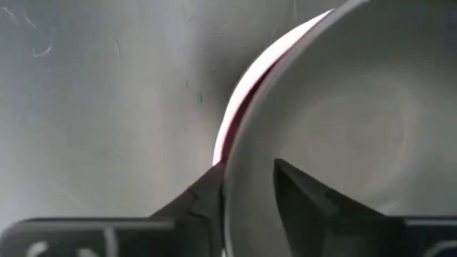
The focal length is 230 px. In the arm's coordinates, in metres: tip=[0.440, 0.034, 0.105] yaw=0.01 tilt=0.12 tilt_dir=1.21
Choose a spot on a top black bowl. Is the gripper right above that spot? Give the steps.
Top black bowl: pixel (343, 107)
Going straight down, the gripper lands at: (236, 123)
Gap right in the image ≈ 0.060 m
Gap up in the image ≈ 0.025 m
Image right, in the arm's axes = (cos(yaw), sin(yaw)) = (cos(0.01), sin(0.01)) = (1.000, 0.010)
Image up, in the arm's axes = (-sin(yaw), cos(yaw)) = (-0.010, 1.000)
Move = gap right × image right + gap up × image up = 0.060 × (1.000, 0.010) + 0.025 × (-0.010, 1.000) = (0.060, 0.026) m
New position = tip + move = (0.440, 0.034) + (0.060, 0.026) = (0.500, 0.060) m
Length of the move = √(0.060² + 0.026²) = 0.065 m
Lined up (within 0.02 m)? 0.065 ≥ 0.02, so no
